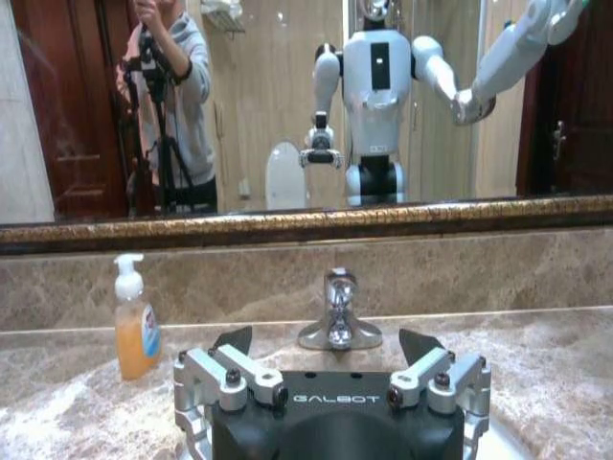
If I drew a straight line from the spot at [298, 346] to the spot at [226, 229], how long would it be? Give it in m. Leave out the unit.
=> 0.208
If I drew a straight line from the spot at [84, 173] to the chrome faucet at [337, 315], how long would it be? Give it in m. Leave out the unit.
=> 1.986
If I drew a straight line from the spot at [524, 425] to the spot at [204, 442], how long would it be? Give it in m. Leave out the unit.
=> 0.431
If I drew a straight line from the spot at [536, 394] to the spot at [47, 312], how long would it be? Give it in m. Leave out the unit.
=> 0.879
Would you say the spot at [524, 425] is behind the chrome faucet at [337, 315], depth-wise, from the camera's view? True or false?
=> false
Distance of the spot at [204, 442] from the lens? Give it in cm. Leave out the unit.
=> 14.0
